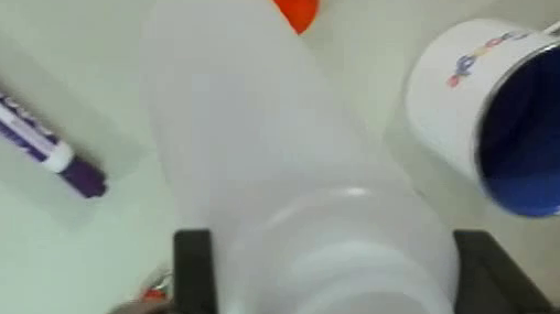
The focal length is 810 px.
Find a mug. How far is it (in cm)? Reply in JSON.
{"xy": [524, 107], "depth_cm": 47.9}
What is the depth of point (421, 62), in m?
0.461
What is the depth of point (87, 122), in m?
0.446
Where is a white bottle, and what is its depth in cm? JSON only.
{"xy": [333, 245], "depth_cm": 14.1}
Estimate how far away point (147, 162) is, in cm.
46.3
